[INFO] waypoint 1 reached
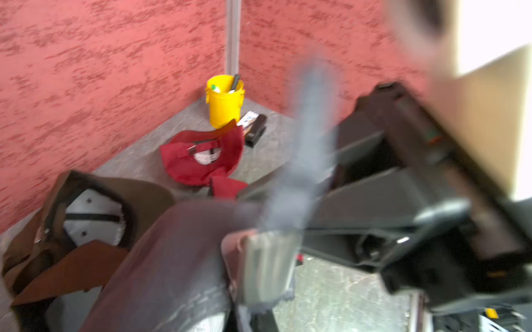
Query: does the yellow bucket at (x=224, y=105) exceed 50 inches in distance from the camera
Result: No.
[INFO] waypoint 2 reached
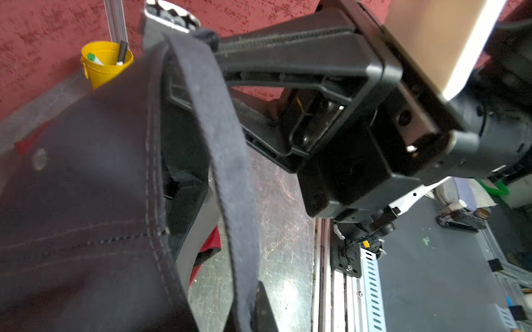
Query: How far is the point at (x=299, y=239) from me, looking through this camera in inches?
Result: 19.3 inches.
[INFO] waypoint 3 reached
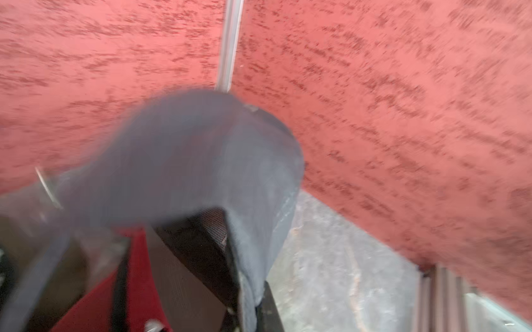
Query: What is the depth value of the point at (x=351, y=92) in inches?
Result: 20.2 inches.
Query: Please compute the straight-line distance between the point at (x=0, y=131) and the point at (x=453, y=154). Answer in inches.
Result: 32.1 inches.
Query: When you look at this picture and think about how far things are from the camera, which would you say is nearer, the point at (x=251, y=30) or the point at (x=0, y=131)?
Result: The point at (x=0, y=131).
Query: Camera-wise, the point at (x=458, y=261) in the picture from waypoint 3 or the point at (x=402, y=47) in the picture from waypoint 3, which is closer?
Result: The point at (x=402, y=47) in the picture from waypoint 3.
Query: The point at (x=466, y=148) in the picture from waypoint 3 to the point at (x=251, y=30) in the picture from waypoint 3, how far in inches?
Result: 21.6 inches.
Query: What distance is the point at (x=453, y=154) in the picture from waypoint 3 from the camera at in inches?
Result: 17.8 inches.
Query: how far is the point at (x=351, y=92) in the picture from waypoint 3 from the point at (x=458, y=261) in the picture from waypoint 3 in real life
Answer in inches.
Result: 17.1 inches.
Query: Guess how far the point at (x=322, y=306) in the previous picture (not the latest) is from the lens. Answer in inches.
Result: 16.6 inches.
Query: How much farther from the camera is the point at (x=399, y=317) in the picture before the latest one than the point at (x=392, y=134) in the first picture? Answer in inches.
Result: 13.7 inches.
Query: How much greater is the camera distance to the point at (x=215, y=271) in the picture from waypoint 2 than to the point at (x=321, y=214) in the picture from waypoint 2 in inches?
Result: 10.8 inches.
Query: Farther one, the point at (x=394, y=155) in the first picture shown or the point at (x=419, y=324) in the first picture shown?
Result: The point at (x=419, y=324) in the first picture shown.
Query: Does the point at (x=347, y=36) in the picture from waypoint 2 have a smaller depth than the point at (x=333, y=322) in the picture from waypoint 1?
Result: Yes.
